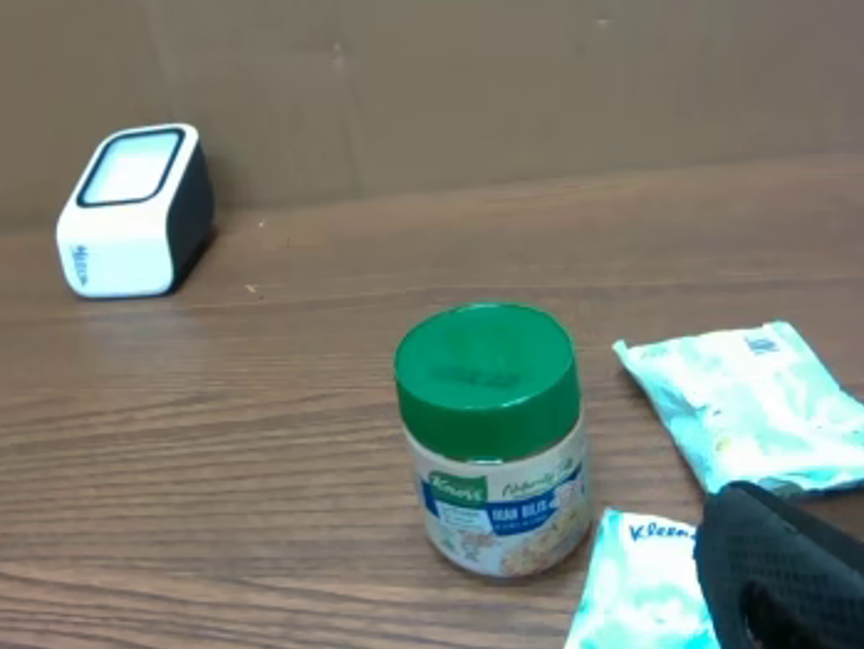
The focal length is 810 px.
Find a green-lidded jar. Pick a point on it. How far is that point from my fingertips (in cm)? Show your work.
Where the fingertips would meet: pixel (318, 519), depth ≈ 9.5 cm
Green-lidded jar: pixel (483, 360), depth ≈ 28.6 cm
Forward = object depth − fingertip depth = 28.6 − 9.5 = 19.1 cm
Right of the fingertips ≈ 5.9 cm
Down from the fingertips ≈ 1.3 cm
Straight-line distance = √(forward² + right² + down²) = √(19.1² + 5.9² + 1.3²) = 20.0 cm
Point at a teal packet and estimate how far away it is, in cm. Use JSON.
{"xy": [763, 422], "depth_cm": 30.7}
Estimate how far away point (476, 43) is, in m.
0.578
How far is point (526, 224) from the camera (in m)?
0.555
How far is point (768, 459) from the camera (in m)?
0.287
